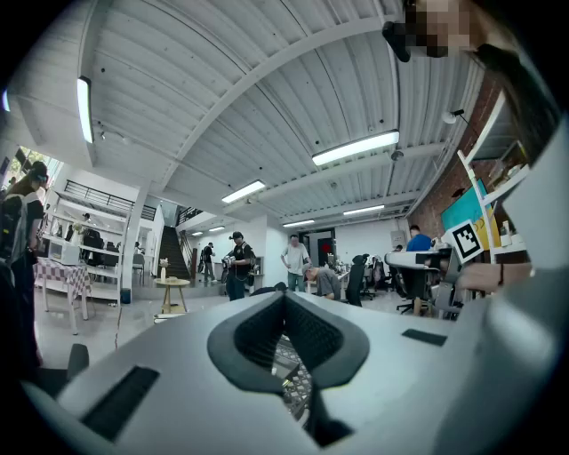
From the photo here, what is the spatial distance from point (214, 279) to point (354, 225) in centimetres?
590.0

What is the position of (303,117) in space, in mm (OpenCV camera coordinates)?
(274, -1463, 1499)

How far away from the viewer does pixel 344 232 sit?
17.131ft

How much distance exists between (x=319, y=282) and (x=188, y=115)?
2.789 m

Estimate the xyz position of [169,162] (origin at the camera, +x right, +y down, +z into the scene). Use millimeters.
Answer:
(-2182, -1240, 1969)

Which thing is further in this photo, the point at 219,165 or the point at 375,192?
the point at 375,192

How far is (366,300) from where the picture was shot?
3.040 metres

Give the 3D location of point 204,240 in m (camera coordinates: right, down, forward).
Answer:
(-3.427, 0.606, 5.387)

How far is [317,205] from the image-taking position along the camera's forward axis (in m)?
4.251

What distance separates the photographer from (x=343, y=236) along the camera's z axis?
519.7 cm

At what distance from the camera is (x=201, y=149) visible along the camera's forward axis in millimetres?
1901

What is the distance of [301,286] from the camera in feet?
9.690

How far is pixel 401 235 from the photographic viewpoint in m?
4.266

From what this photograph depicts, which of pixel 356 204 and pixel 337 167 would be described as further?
pixel 356 204

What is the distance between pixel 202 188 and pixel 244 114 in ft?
7.576

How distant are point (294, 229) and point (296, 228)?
0.094 meters

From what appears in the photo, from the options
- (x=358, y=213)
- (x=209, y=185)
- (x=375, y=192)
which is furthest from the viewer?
(x=358, y=213)

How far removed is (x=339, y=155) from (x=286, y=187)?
4.815 ft

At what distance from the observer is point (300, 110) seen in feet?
4.594

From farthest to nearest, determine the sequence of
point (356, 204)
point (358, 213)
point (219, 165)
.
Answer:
point (358, 213) → point (356, 204) → point (219, 165)

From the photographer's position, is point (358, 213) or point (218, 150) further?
point (358, 213)

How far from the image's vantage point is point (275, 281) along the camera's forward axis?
4.392 meters

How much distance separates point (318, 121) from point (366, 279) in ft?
13.925
